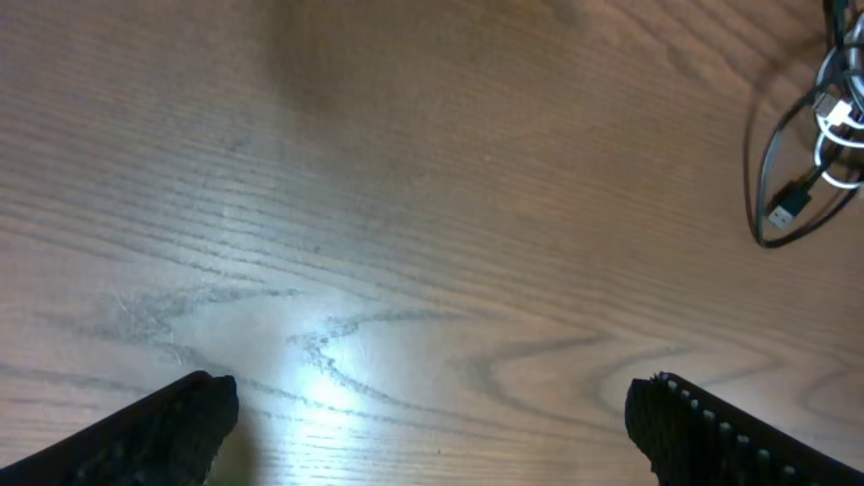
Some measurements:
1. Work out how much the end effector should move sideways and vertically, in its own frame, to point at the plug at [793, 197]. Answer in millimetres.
right: 264 mm, then down: 38 mm
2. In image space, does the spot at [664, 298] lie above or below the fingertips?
above
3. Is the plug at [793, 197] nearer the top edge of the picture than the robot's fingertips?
yes
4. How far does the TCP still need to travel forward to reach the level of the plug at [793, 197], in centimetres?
23.2 cm
